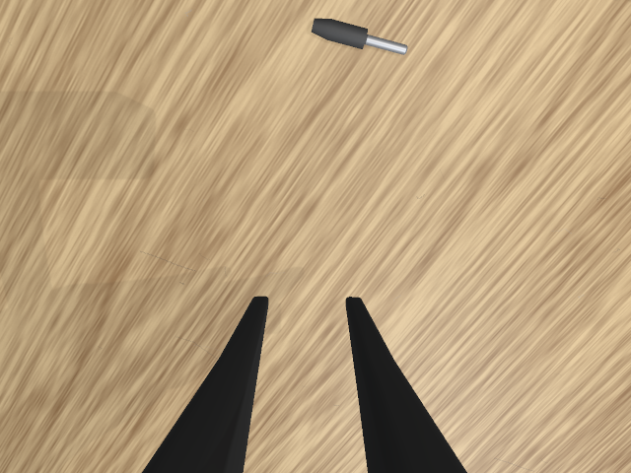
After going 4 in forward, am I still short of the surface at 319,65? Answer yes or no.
No
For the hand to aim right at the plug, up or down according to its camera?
up
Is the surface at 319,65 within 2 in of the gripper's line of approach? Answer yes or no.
No
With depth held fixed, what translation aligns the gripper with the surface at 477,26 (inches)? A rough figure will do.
right: 3; up: 4
